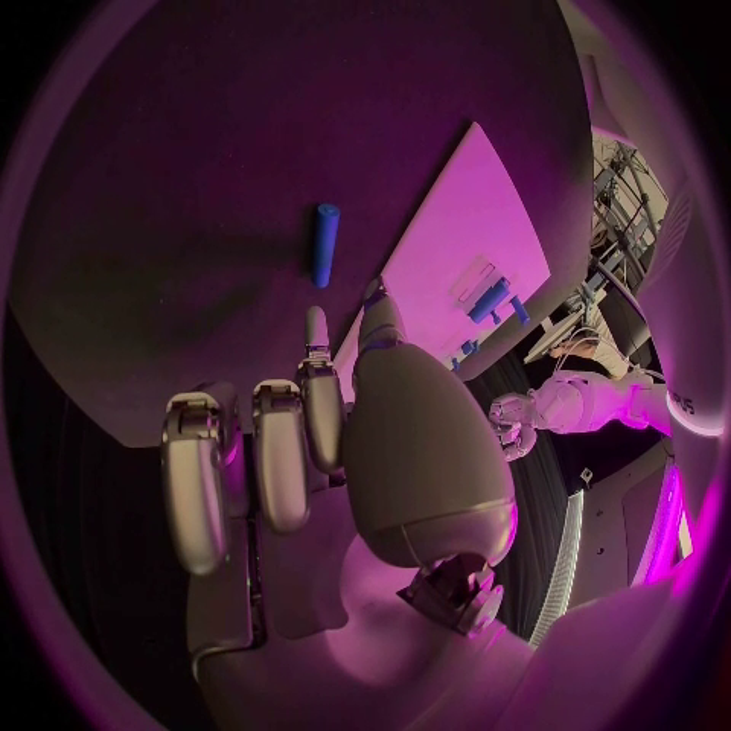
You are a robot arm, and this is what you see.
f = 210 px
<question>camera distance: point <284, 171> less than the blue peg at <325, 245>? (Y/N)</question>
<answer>Y</answer>
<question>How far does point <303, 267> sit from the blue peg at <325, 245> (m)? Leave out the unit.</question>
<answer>0.031</answer>
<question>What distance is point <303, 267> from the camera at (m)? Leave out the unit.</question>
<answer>0.148</answer>
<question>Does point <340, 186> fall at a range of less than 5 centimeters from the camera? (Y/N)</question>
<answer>N</answer>
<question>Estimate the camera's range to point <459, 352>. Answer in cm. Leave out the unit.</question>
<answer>41.8</answer>
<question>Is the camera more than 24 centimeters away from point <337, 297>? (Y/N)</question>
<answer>N</answer>
